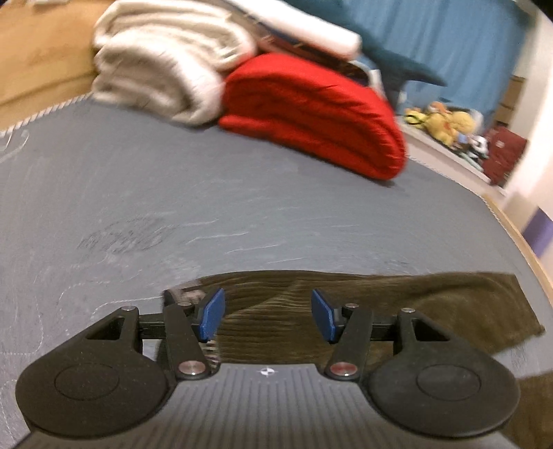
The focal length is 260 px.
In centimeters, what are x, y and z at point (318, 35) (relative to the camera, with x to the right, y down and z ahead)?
(14.3, -59.4, 60.5)

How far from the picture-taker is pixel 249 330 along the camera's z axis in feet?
0.865

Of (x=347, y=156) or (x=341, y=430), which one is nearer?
(x=341, y=430)

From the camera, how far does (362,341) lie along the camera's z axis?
73 millimetres

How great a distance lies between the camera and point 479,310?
15.35 inches

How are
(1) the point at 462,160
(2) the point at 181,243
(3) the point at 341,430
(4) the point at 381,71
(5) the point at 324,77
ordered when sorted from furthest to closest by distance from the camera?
(1) the point at 462,160
(4) the point at 381,71
(5) the point at 324,77
(2) the point at 181,243
(3) the point at 341,430

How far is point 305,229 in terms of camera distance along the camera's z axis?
0.467 meters

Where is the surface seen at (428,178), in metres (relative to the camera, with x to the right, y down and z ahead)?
(0.735, -0.237, 1.013)

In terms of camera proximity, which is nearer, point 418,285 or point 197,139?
point 418,285

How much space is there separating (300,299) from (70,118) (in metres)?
0.870

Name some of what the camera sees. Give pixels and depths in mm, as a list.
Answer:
- grey mattress (206, 207): 439 mm

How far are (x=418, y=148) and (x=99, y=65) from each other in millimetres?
1486

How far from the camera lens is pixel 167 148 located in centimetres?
57.2

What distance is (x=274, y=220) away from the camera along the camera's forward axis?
0.464 metres

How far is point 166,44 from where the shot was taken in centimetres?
58.1

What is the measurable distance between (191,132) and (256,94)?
0.216 m

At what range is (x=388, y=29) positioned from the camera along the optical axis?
48.73 inches

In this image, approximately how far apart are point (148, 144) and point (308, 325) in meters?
0.557
